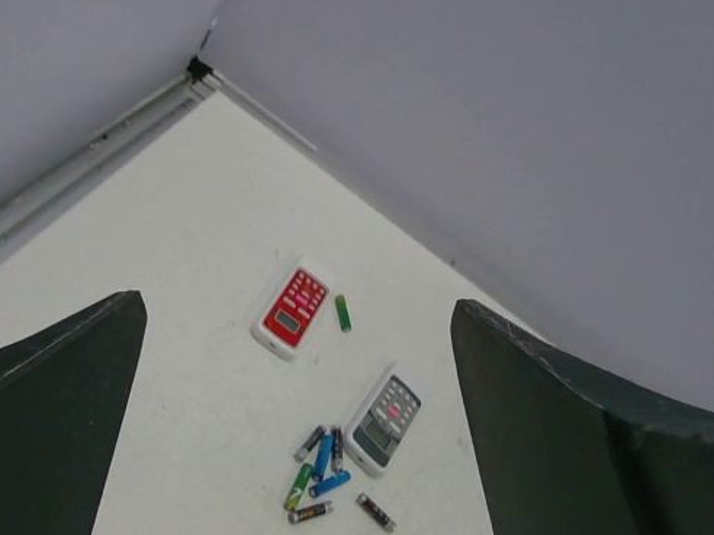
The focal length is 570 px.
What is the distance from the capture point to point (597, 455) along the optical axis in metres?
0.076

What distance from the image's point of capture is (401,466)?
1.915 ft

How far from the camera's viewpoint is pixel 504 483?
0.112 meters

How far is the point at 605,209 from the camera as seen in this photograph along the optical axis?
2.438 ft

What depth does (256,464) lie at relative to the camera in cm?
49.5

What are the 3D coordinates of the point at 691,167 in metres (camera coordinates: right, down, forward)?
(0.383, -0.116, 0.675)

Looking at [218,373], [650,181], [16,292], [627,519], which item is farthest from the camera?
[650,181]

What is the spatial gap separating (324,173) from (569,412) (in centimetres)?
72.0

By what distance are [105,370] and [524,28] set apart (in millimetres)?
634

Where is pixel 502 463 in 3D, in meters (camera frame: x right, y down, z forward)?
(0.028, 0.037, 0.112)

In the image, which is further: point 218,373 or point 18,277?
point 218,373

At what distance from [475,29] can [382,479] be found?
19.58 inches

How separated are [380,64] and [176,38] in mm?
254

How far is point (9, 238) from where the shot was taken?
19.29 inches

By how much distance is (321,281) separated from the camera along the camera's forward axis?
640 mm

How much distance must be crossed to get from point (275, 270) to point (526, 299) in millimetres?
416

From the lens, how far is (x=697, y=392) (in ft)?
2.901

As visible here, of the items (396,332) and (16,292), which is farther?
(396,332)

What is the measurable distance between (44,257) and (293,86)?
0.417 m

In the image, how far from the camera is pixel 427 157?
0.775m

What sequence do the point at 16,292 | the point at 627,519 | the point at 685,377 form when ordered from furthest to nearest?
1. the point at 685,377
2. the point at 16,292
3. the point at 627,519

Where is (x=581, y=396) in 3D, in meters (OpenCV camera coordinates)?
(0.033, 0.019, 0.087)

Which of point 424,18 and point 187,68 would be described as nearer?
point 424,18
